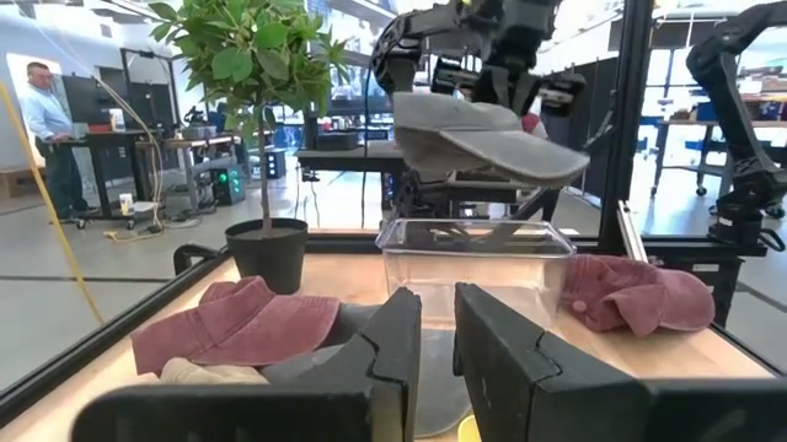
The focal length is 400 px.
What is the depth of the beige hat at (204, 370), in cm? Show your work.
Real size ≈ 7.9 cm
Edge pixels: (162, 370), (256, 370)
Size in pixels = 256 - 162 = 94 px
Depth = focal length · real size / size in pixels = 400 · 7.9 / 94 = 33.6 cm
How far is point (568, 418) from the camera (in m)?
0.05
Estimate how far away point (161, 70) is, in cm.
451.3
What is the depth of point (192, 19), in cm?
45.6
